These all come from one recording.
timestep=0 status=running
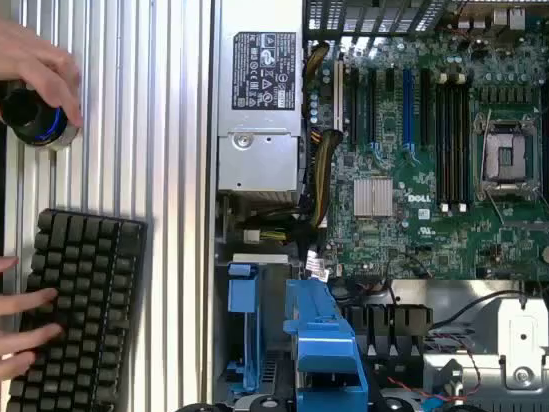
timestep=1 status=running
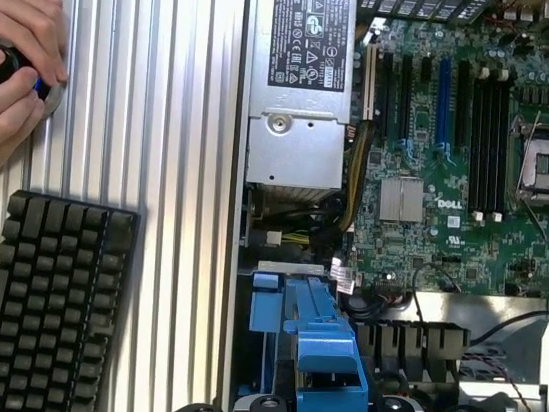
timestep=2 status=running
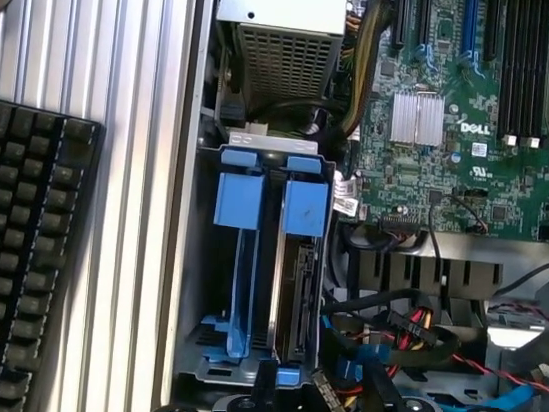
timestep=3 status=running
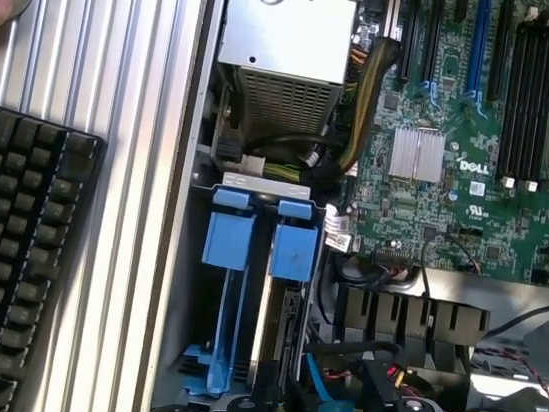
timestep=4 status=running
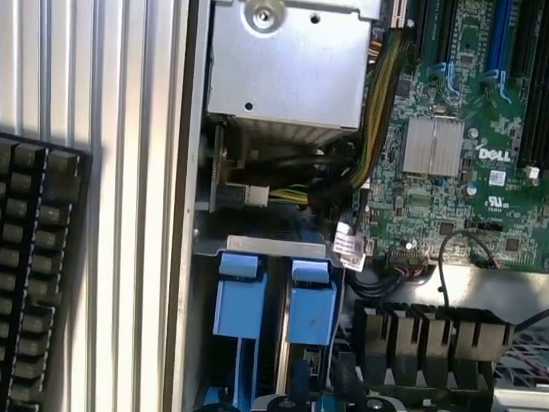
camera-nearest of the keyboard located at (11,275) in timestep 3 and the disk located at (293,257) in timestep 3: the disk
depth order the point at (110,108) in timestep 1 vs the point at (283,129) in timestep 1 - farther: the point at (110,108) in timestep 1
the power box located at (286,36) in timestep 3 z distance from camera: 193 millimeters
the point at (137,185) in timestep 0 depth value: 486 millimeters
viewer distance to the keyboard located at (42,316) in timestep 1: 375 millimeters
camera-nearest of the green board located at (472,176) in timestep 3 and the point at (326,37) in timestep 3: the point at (326,37) in timestep 3
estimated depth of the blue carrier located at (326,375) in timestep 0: 120 millimeters
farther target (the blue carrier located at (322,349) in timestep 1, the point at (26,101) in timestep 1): the point at (26,101) in timestep 1
